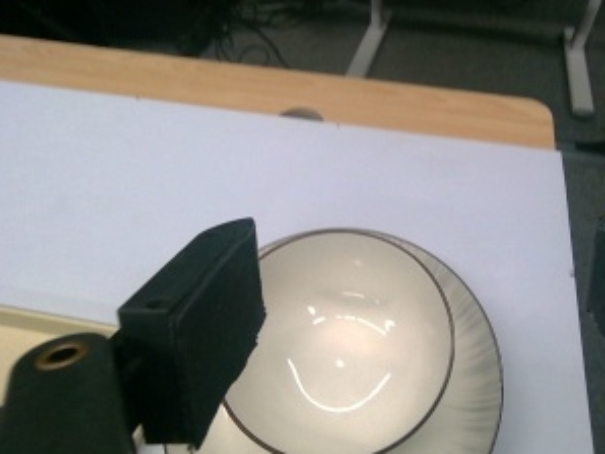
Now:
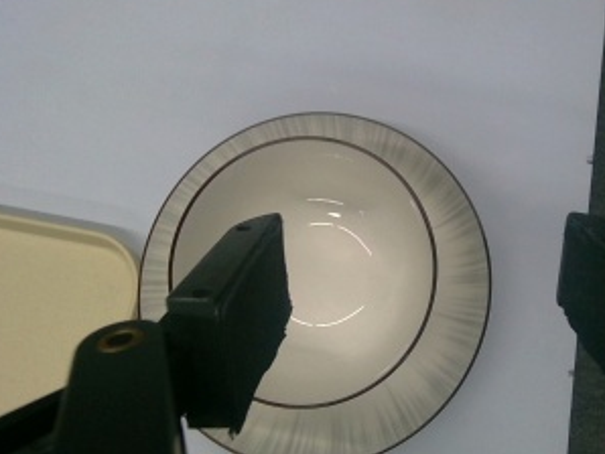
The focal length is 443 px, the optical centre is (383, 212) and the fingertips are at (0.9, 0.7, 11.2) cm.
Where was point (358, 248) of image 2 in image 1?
[377, 339]
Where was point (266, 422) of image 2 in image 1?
out of view
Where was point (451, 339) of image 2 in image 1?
[467, 429]
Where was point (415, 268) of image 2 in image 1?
[431, 349]
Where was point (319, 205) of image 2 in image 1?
[343, 299]
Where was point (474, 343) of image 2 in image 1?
[491, 430]
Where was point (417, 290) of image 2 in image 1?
[434, 368]
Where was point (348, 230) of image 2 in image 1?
[368, 322]
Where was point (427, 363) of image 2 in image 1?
out of view
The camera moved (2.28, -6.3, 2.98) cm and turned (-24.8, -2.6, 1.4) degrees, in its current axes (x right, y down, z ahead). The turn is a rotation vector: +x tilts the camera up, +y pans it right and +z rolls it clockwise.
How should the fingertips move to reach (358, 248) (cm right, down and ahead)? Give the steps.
Match in image 1: (377, 339)
Lens distortion: small
Corrected for the turn = (377, 339) rotated by (24.8, 2.6, -1.4) degrees = (398, 143)
Parallax in y = 143 - 248 = -105 px
Pixels from centre = 143 - 212 = -69 px
Depth = (focal length * move down - pixels from centre * move ahead) / parallax = (443 * (-6.3) - (-69) * 2.98) / (-105) = (-2790.9 - (-205.62)) / (-105) = -2585.28 / (-105) = 24.6 cm
Right of the camera = (x - centre x) * depth / focal length = (358 - 383) * 24.6 / 443 = -1.4 cm
Down from the camera = (y - centre y) * depth / focal length = (248 - 212) * 24.6 / 443 = 2.0 cm
From the fingertips = (right, down, depth) - fingertips = (-1.4, 2.0, 24.6) - (0.9, 0.7, 11.2) = (-2.3, 1.3, 13.4) cm
Between the fingers? no
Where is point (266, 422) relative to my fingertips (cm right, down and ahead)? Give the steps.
Match in image 1: out of view, so can't triangulate
Estimated depth ≈ 22.5 cm
Right of the camera = (x - centre x) * depth / focal length = (266 - 383) * 22.5 / 443 = -5.9 cm
Down from the camera = (y - centre y) * depth / focal length = (422 - 212) * 22.5 / 443 = 10.7 cm
From the fingertips = (right, down, depth) - fingertips = (-5.9, 10.7, 22.5) - (0.9, 0.7, 11.2) = (-6.8, 10.0, 11.3) cm
Between the fingers? no
